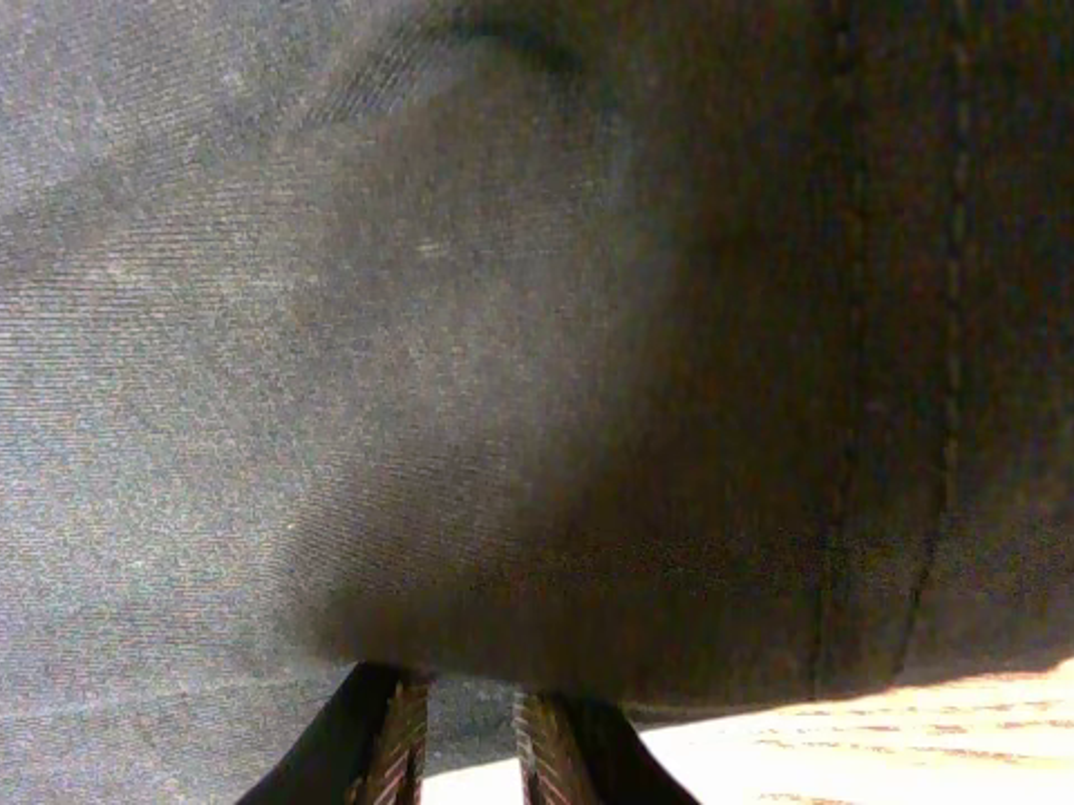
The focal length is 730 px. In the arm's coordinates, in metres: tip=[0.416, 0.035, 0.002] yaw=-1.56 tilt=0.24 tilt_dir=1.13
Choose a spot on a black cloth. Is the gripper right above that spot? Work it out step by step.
Black cloth: at (432, 336)
Going straight down, the gripper lands at: (466, 665)
Offset right in the picture ≈ -0.003 m
Offset up in the picture ≈ 0.044 m
Picture right, in the arm's axes = (cos(yaw), sin(yaw)) = (cos(-1.56), sin(-1.56)) = (0.011, -1.000)
Picture up, in the arm's axes = (-sin(yaw), cos(yaw)) = (1.000, 0.011)
Move = offset right * picture right + offset up * picture up = -0.003 * (0.011, -1.000) + 0.044 * (1.000, 0.011) = (0.044, 0.003) m
Goal = tip + move = (0.416, 0.035) + (0.044, 0.003) = (0.460, 0.038) m
Distance to move = sqrt(0.044^2 + 0.003^2) = 0.044 m
Lined up (within 0.02 m)? 0.044 >= 0.02, so no
